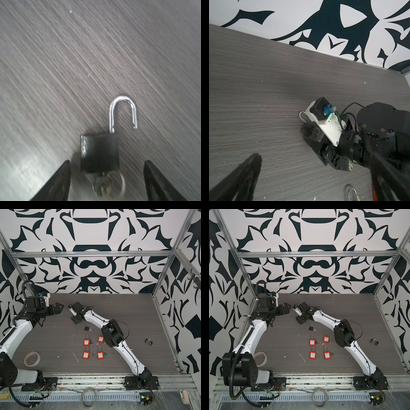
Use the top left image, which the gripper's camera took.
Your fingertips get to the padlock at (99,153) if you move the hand 0.2 inches to the left, 0.5 inches up and 0.1 inches forward.
